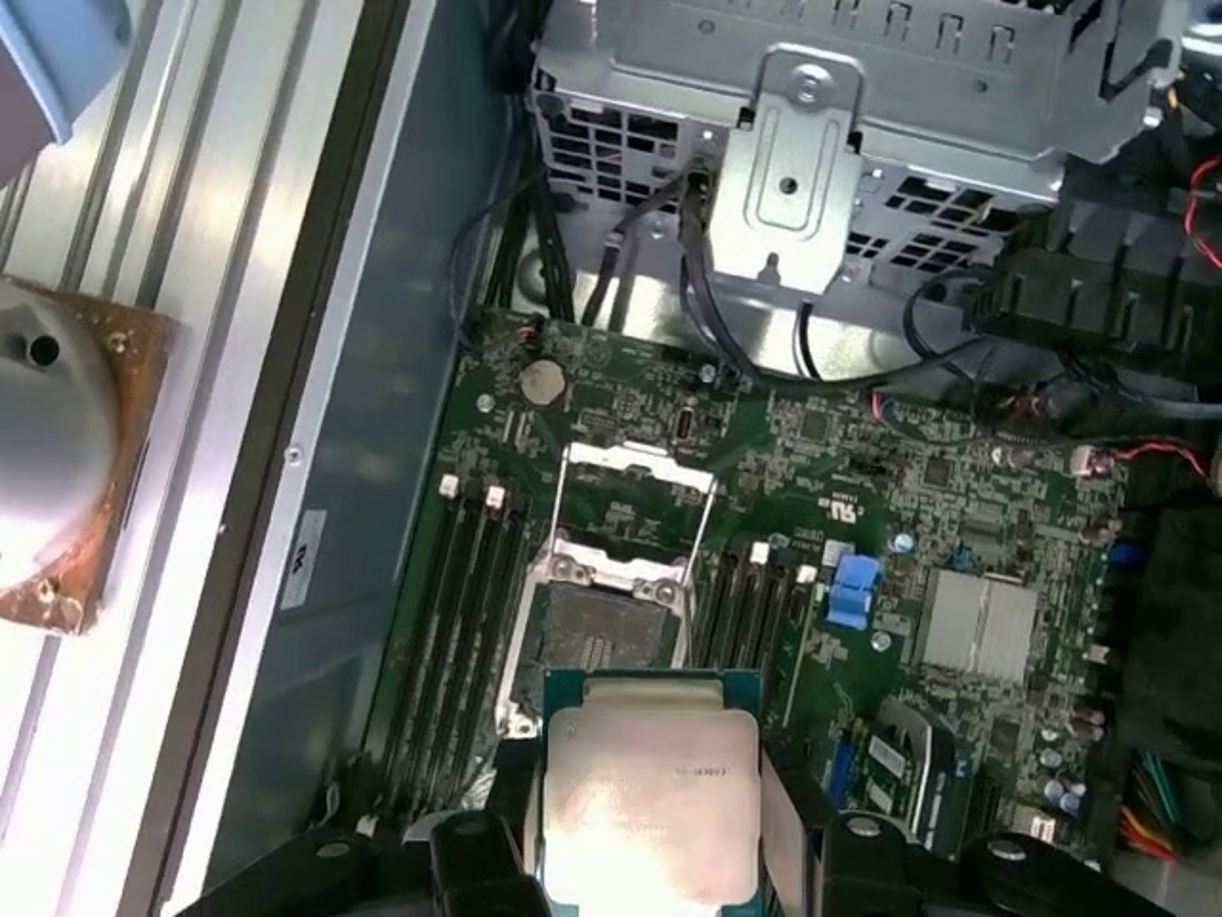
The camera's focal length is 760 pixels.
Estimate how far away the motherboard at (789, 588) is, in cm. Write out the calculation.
True size ≈ 30.4 cm
Edges: (408, 562), (1095, 609)
Size in pixels = √((1095 - 408)² + (609 - 562)²) = 689 px
Distance = focal length · true size / size in pixels = 760 · 30.4 / 689 = 33.5 cm
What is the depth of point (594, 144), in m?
0.305
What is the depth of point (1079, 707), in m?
0.325
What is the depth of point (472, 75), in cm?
27.6
